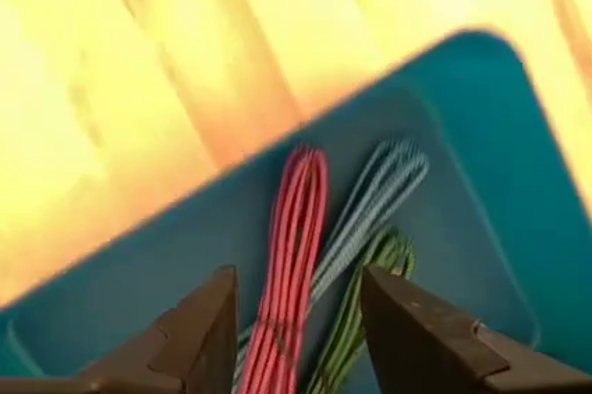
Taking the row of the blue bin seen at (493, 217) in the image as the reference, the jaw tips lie below it.
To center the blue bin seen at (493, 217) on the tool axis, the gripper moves 104 mm right and 29 mm down.
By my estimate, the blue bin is 224 mm from the camera.
